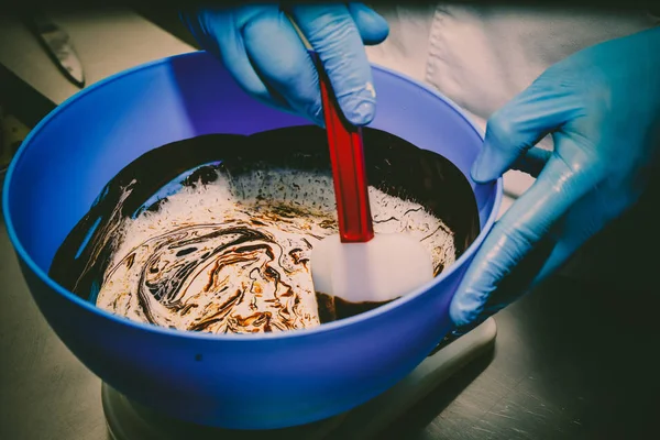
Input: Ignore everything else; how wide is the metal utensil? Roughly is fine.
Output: 0.02 m
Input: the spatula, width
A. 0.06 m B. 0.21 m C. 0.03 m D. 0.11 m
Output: A. 0.06 m
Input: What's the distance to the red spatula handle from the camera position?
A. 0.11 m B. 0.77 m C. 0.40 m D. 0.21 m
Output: C. 0.40 m
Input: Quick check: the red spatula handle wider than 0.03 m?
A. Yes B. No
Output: B. No
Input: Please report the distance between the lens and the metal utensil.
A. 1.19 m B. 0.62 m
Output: B. 0.62 m
